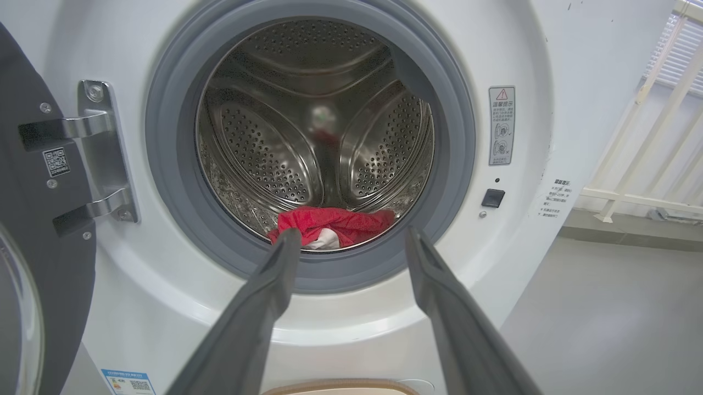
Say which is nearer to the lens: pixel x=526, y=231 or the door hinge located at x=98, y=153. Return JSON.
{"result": "door hinge located at x=98, y=153"}
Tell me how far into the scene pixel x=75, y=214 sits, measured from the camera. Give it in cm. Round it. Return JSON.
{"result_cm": 22}
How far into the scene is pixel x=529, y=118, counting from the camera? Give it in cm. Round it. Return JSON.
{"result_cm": 26}
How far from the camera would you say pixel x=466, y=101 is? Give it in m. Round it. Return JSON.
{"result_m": 0.25}
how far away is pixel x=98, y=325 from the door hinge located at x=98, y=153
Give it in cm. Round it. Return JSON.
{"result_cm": 24}
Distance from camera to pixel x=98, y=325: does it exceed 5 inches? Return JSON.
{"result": true}
